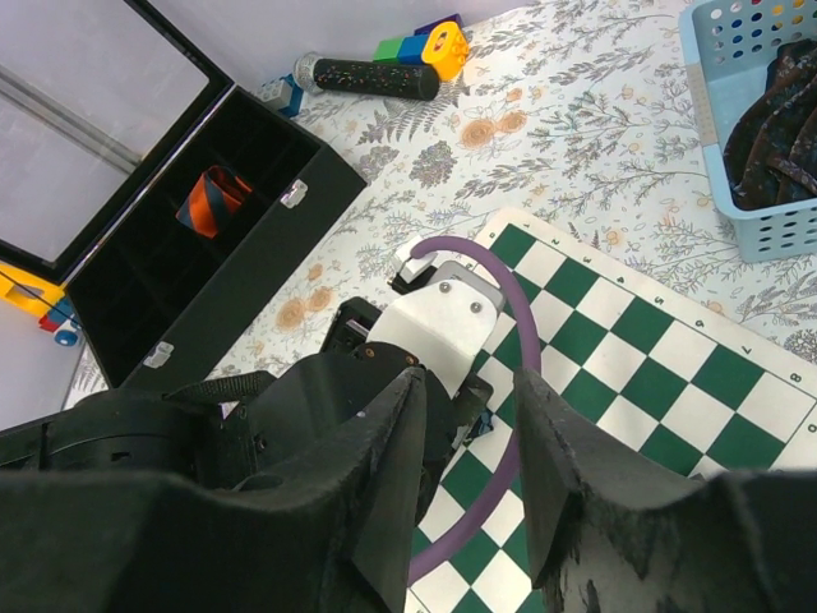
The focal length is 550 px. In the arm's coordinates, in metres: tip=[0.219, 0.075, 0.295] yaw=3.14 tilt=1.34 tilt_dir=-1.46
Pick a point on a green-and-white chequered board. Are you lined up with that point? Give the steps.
Green-and-white chequered board: at (704, 396)
Going straight down, the gripper lands at: (648, 500)
Offset right in the image ≈ 0.048 m
Offset up in the image ≈ 0.069 m
Image right, in the arm's axes = (cos(yaw), sin(yaw)) = (cos(3.14), sin(3.14)) = (-1.000, 0.002)
Image up, in the arm's axes = (-sin(yaw), cos(yaw)) = (-0.002, -1.000)
Move = offset right × image right + offset up × image up = 0.048 × (-1.000, 0.002) + 0.069 × (-0.002, -1.000) = (-0.048, -0.069) m
Target = tip + move = (0.219, 0.075) + (-0.048, -0.069) = (0.171, 0.006) m
Distance to move = √((-0.048)² + (-0.069)²) = 0.084 m
Lined up (within 0.02 m)? 0.084 ≥ 0.02, so no
